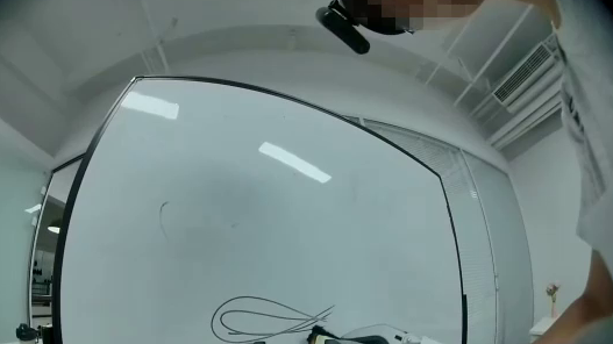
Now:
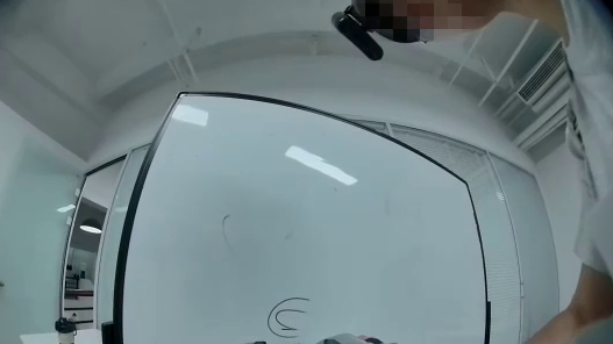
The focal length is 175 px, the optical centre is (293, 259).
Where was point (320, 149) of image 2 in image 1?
[283, 134]
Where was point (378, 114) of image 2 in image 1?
[354, 110]
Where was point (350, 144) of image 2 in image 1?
[318, 131]
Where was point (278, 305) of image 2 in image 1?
[224, 304]
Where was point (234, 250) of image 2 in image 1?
[178, 243]
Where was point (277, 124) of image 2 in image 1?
[237, 108]
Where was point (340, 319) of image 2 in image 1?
[302, 320]
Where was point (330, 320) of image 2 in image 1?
[291, 321]
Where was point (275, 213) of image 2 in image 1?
[226, 201]
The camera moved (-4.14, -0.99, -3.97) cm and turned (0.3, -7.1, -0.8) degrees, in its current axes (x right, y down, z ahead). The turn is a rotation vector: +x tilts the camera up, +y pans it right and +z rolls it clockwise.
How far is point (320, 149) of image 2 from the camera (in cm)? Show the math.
Same point in image 1: (283, 134)
Lens distortion: too large to triangulate
Depth ~ 38.6 cm
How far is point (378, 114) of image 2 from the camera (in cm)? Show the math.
Same point in image 1: (354, 110)
Lens distortion: too large to triangulate
Depth ~ 100.9 cm
